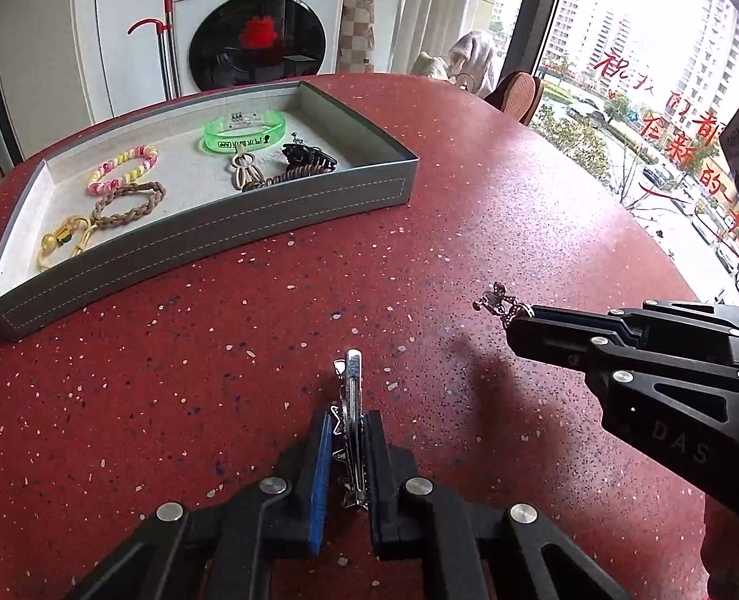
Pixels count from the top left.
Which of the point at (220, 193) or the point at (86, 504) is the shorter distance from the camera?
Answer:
point at (86, 504)
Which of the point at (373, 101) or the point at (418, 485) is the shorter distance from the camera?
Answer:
point at (418, 485)
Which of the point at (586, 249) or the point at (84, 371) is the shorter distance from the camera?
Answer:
point at (84, 371)
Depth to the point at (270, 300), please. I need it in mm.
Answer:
165
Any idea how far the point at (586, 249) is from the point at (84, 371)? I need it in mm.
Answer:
367
